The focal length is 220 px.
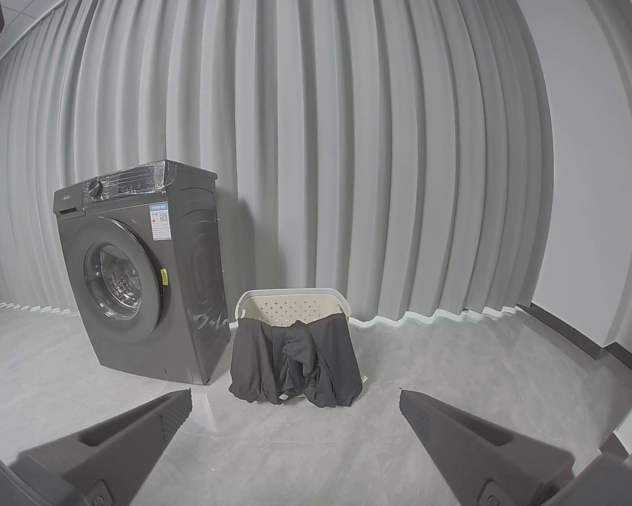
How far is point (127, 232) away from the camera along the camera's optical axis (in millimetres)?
541

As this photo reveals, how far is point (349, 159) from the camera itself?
1124 millimetres

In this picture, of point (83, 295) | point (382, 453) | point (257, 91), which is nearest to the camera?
point (382, 453)

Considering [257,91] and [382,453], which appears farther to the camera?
[257,91]

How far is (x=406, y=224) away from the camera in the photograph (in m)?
1.193

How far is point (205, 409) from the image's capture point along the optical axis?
2.065 ft

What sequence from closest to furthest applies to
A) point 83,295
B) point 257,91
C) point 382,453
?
1. point 382,453
2. point 83,295
3. point 257,91

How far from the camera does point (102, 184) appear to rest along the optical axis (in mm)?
536

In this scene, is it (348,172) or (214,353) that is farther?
(348,172)

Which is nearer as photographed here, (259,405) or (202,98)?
(259,405)

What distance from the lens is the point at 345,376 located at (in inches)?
26.31

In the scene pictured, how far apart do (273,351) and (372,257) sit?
2.527ft

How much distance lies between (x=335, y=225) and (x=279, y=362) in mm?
734

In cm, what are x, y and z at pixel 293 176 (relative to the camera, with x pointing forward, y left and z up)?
(111.0, 10.7, 38.5)

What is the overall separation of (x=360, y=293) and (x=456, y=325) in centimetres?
68.8

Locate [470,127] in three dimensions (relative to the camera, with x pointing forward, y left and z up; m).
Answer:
(1.117, -0.919, 0.756)

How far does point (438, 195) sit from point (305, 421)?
4.210 ft

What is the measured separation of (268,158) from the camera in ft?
3.603

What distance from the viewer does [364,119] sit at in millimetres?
1091

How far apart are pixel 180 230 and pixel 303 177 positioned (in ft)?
2.120

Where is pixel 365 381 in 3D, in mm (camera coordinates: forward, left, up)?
(831, -216, -522)

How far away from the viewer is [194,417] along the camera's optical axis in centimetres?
58.3

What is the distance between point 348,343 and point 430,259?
88.1 centimetres
